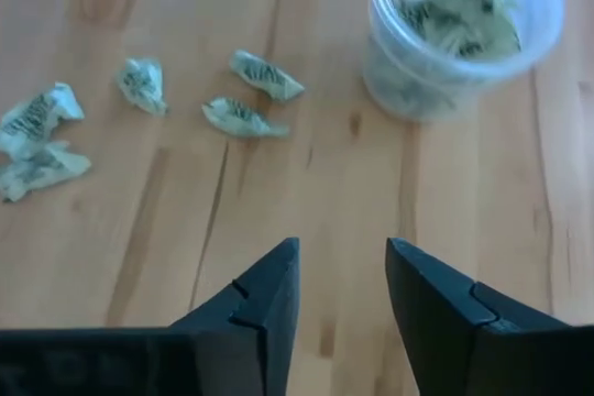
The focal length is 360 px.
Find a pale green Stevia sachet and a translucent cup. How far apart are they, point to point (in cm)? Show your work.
Pale green Stevia sachet: pixel (229, 114), depth ≈ 23.3 cm
Translucent cup: pixel (422, 81), depth ≈ 20.3 cm
Difference in the image plane ≈ 11.8 cm
Depth difference = 23.3 − 20.3 = 3.0 cm
Straight-line distance = √(difference in the image plane² + depth difference²) = √(11.8² + 3.0²) = 12.2 cm
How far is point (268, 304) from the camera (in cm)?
6.7
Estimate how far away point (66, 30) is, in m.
0.242
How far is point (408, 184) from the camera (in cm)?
24.4
